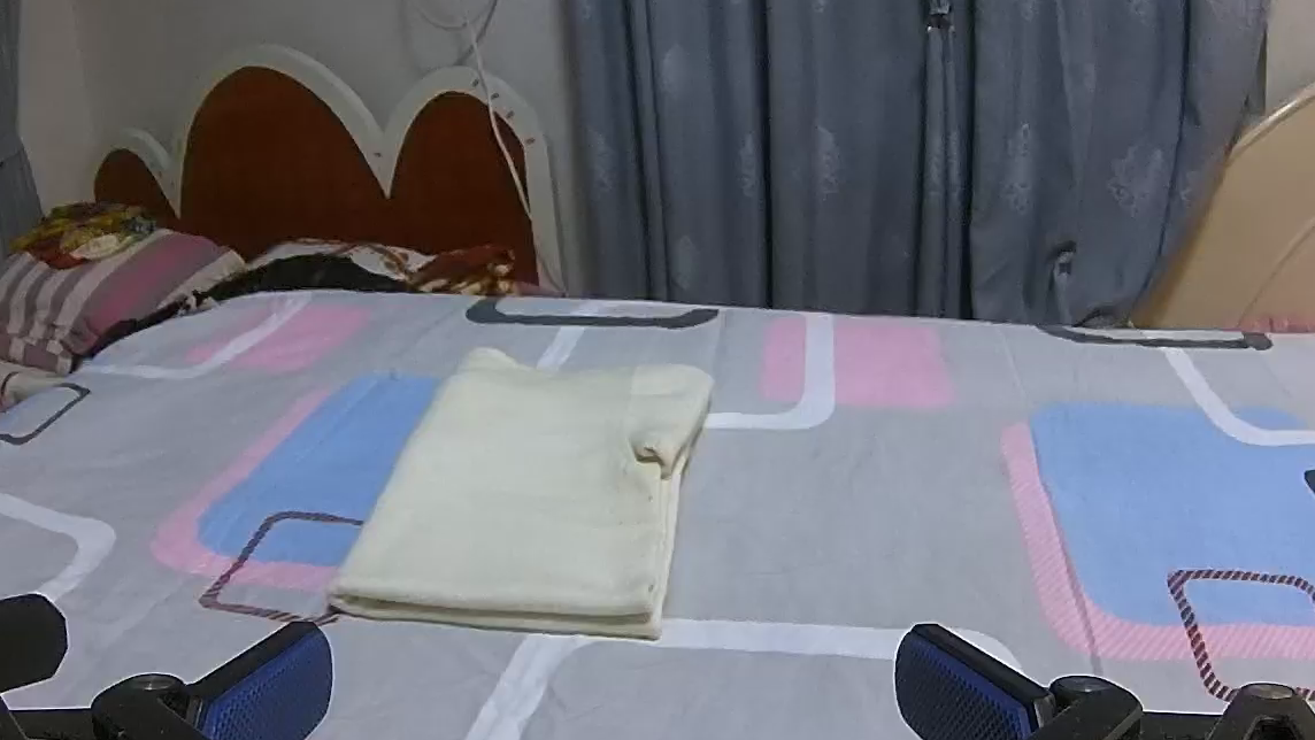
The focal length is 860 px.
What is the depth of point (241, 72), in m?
1.76
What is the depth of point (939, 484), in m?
0.52
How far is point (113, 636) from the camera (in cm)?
44.5
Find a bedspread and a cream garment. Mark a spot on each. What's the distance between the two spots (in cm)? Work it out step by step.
Bedspread: at (846, 501), depth ≈ 51.1 cm
Cream garment: at (529, 486), depth ≈ 48.5 cm
Gap in the image plane ≈ 19.1 cm
Depth gap = 51.1 − 48.5 = 2.6 cm
Straight-line distance = √(gap in the image plane² + depth gap²) = √(19.1² + 2.6²) = 19.3 cm
